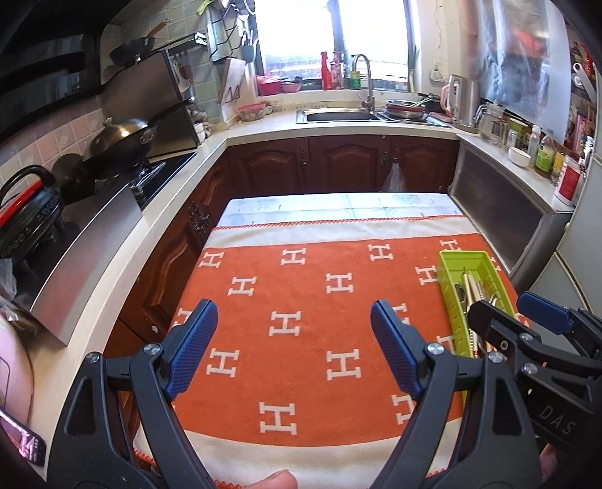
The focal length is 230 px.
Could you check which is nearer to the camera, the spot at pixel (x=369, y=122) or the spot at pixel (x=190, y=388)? The spot at pixel (x=190, y=388).
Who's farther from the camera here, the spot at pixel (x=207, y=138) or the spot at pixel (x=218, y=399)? The spot at pixel (x=207, y=138).
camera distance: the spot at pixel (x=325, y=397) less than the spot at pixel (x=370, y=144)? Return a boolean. True
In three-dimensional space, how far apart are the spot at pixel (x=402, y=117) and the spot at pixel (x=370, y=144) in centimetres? About 31.5 centimeters.
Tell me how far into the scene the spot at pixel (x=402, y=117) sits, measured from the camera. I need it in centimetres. About 97.8 centimeters.
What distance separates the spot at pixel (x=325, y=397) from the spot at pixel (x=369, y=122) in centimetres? About 100.5 centimeters.
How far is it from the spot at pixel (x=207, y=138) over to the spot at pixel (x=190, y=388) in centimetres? About 97.6 centimeters.
